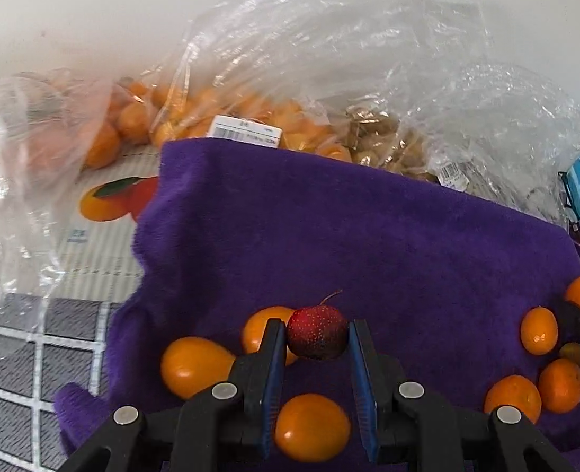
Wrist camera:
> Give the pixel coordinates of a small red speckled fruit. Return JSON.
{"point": [319, 332]}
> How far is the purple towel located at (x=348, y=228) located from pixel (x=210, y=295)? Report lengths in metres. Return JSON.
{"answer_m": 0.105}
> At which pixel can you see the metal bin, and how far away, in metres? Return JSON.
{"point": null, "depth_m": null}
